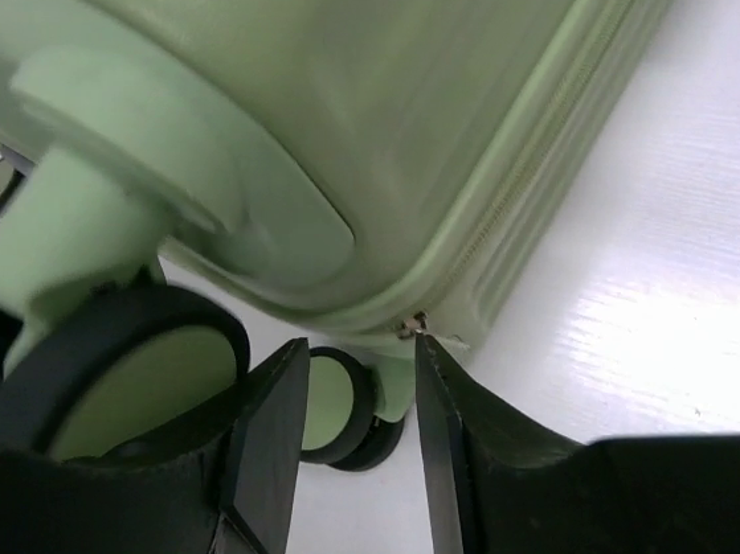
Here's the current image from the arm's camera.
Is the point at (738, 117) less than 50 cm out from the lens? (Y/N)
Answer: Y
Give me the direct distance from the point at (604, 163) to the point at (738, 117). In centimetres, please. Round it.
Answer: 7 cm
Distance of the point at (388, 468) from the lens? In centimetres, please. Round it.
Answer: 27 cm
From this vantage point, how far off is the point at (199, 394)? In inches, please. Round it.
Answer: 4 in
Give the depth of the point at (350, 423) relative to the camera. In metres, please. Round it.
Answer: 0.25 m
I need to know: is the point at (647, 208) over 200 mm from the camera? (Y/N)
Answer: Y
